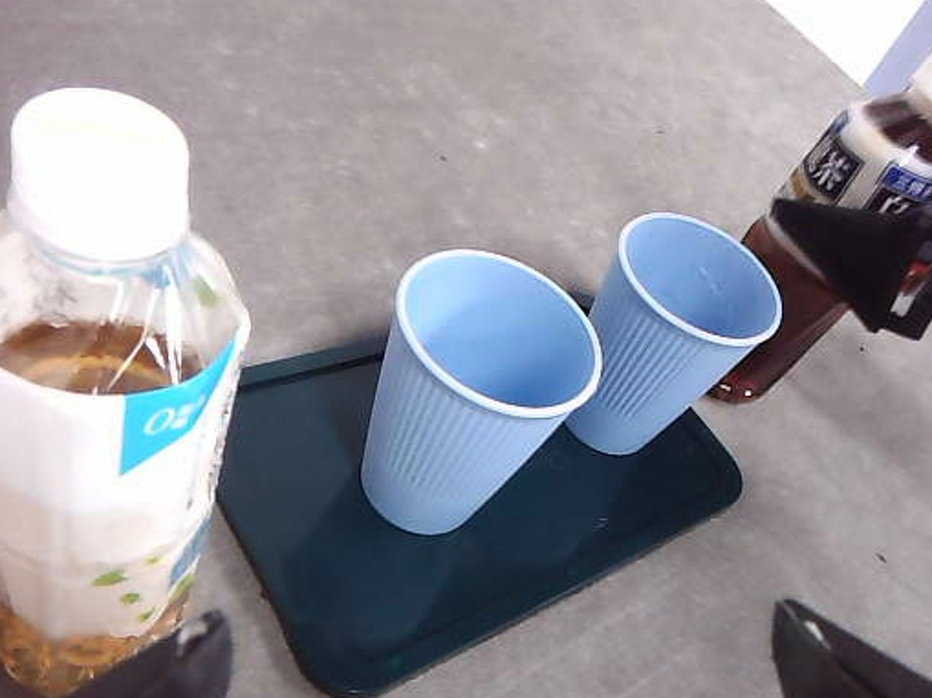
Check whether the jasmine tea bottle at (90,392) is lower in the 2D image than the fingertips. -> No.
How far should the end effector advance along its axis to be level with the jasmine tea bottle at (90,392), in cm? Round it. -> Still 6 centimetres.
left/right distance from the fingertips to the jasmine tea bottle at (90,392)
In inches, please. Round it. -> 3 inches to the left, more or less.
